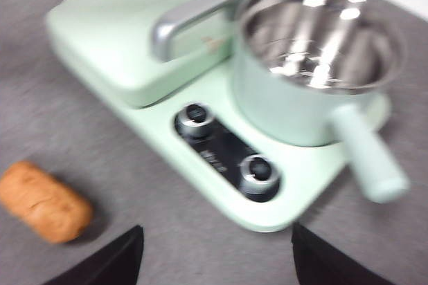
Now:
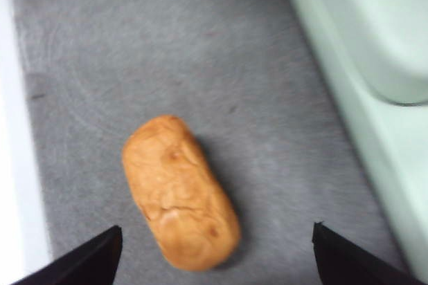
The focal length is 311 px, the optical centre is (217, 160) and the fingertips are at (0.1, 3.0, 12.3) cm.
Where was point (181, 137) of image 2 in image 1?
[27, 169]
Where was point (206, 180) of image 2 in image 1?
[49, 183]
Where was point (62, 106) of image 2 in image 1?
out of view
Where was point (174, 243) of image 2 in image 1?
[43, 223]
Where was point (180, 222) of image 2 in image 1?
[42, 209]
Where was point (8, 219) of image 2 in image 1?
out of view
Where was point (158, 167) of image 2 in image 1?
[18, 188]
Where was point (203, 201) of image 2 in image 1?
[52, 194]
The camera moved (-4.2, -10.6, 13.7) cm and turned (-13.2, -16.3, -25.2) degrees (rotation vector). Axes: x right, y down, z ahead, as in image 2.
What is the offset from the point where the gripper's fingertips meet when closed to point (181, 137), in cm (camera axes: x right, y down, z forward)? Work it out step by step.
Same point in image 1: (27, 169)
Lens distortion: small
Without the rotation = (27, 169) rotated by (13.2, 16.3, 25.2) degrees = (153, 43)
Parallax in y = 43 − 137 = -94 px
Pixels from centre = 43 − 160 = -117 px
Depth = (focal length × move down − pixels from centre × move ahead) / parallax = (311 × (-10.6) − (-117) × 13.7) / (-94) = (-3296.6 − (-1602.9)) / (-94) = -1693.7 / (-94) = 18.0 cm
Right of the camera = (x − centre x) × depth / focal length = (181 − 217) × 18.0 / 311 = -2.1 cm
Down from the camera = (y − centre y) × depth / focal length = (137 − 160) × 18.0 / 311 = -1.3 cm
From the fingertips = (right, down, depth) − fingertips = (-2.1, -1.3, 18.0) − (0.1, 3.0, 12.3) = (-2.2, -4.3, 5.7) cm
Between the fingers? no
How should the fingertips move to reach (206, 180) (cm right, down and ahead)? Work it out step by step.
Same point in image 1: (49, 183)
Lens distortion: small
Without the rotation = (49, 183) rotated by (13.2, 16.3, 25.2) degrees = (165, 63)
Parallax in y = 63 − 180 = -117 px
Pixels from centre = 63 − 160 = -97 px
Depth = (focal length × move down − pixels from centre × move ahead) / parallax = (311 × (-10.6) − (-97) × 13.7) / (-117) = (-3296.6 − (-1328.9)) / (-117) = -1967.7 / (-117) = 16.8 cm
Right of the camera = (x − centre x) × depth / focal length = (206 − 217) × 16.8 / 311 = -0.6 cm
Down from the camera = (y − centre y) × depth / focal length = (180 − 160) × 16.8 / 311 = 1.1 cm
From the fingertips = (right, down, depth) − fingertips = (-0.6, 1.1, 16.8) − (0.1, 3.0, 12.3) = (-0.7, -1.9, 4.5) cm
Between the fingers? no
